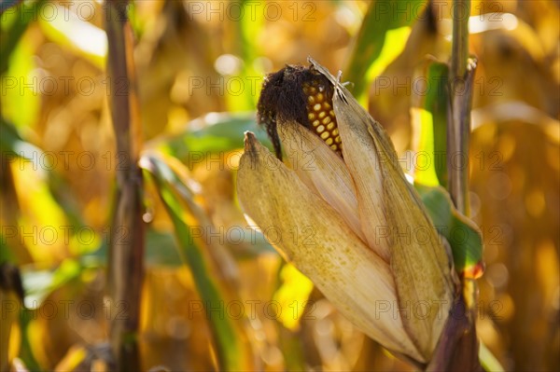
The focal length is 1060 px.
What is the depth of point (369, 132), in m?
0.645
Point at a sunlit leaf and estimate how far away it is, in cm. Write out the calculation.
Pixel: (432, 128)
Edge pixels: (429, 185), (436, 62)
Apparent size = sqrt((436 - 429)^2 + (185 - 62)^2) = 123 px
Real size ≈ 8.4 cm
Depth = focal length * real size / apparent size = 1060 * 8.4 / 123 = 72.4 cm
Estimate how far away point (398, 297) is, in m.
0.683
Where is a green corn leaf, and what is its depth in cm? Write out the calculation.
Pixel: (455, 230)
Edge pixels: (417, 183), (481, 274)
Apparent size = sqrt((481 - 417)^2 + (274 - 183)^2) = 111 px
Real size ≈ 7.3 cm
Depth = focal length * real size / apparent size = 1060 * 7.3 / 111 = 69.7 cm
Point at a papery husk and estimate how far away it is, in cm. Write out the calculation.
Pixel: (396, 221)
Edge pixels: (309, 59), (432, 352)
Apparent size = sqrt((432 - 309)^2 + (352 - 59)^2) = 318 px
Real size ≈ 20.0 cm
Depth = focal length * real size / apparent size = 1060 * 20.0 / 318 = 66.7 cm
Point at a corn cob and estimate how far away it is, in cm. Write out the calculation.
Pixel: (299, 104)
Edge pixels: (264, 80), (342, 144)
Apparent size = sqrt((342 - 264)^2 + (144 - 80)^2) = 101 px
Real size ≈ 6.1 cm
Depth = focal length * real size / apparent size = 1060 * 6.1 / 101 = 64.0 cm
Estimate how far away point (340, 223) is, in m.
0.664
